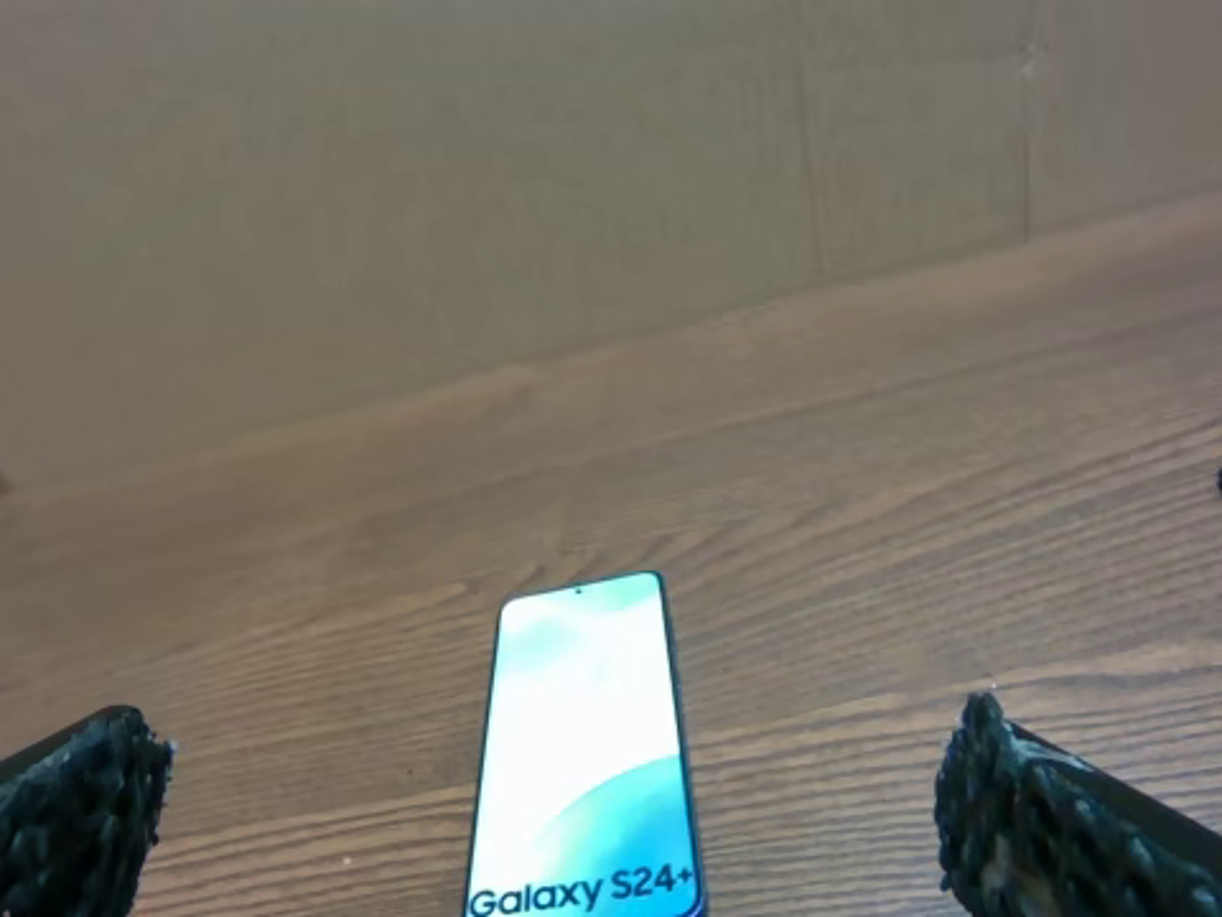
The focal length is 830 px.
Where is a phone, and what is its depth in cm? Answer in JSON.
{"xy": [586, 849], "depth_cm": 25.9}
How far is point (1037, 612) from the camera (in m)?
0.303
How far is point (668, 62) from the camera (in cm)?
53.0
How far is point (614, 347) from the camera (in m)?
0.604
